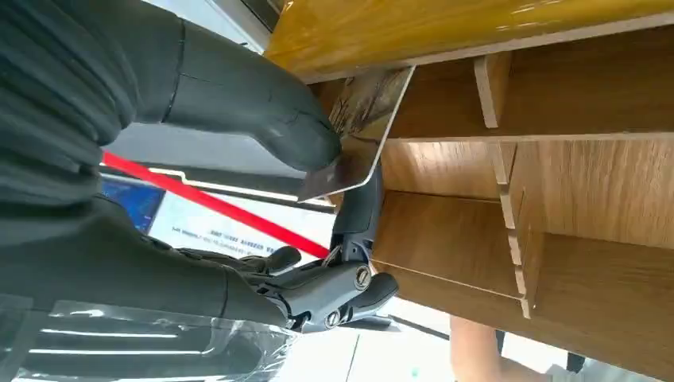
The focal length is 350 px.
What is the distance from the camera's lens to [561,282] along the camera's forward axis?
0.218 metres

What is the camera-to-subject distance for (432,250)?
25.0 cm

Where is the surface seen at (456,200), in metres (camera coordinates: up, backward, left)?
(-0.005, -0.255, -0.088)

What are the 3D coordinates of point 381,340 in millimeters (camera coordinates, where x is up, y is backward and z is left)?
(-1512, -3539, -449)

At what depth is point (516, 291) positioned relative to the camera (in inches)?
8.18

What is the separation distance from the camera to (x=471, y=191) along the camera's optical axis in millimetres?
243

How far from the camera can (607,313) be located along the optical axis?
0.200 meters

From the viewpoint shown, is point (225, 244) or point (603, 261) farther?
point (225, 244)

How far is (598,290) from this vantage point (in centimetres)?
20.7

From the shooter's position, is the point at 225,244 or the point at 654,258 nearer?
the point at 654,258

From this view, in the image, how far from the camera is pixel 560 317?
0.693 ft

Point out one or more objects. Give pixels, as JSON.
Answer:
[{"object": "printed card", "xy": [361, 135]}, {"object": "tray", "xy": [556, 200]}]

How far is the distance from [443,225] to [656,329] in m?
0.127

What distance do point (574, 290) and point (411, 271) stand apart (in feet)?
0.359

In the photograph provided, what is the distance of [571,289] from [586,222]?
4.3 centimetres

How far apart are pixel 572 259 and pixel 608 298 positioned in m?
0.028

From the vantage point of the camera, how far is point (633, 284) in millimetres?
199
